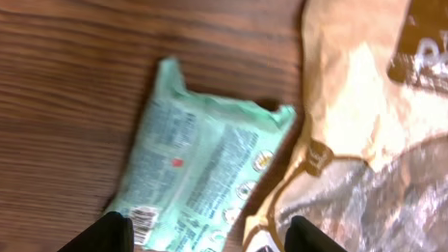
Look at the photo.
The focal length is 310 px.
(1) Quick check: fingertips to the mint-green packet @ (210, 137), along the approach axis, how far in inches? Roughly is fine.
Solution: 3
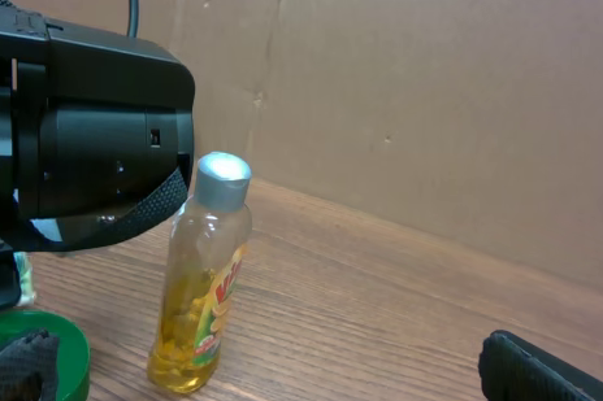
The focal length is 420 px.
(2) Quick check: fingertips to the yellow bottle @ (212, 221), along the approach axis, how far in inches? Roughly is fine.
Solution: 6
